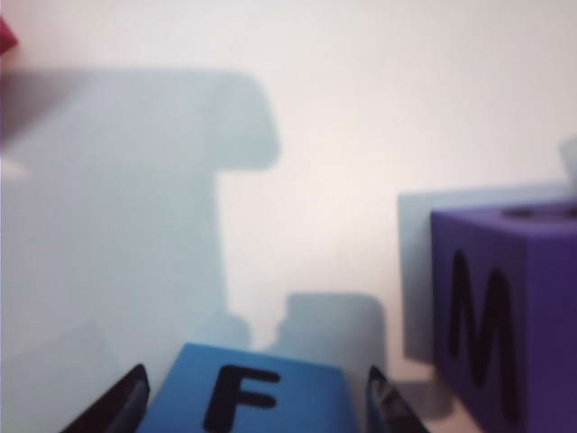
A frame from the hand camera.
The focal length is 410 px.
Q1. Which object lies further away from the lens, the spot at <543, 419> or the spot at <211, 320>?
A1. the spot at <211, 320>

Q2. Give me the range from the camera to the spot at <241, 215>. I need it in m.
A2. about 0.124 metres

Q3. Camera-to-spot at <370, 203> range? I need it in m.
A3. about 0.125 metres

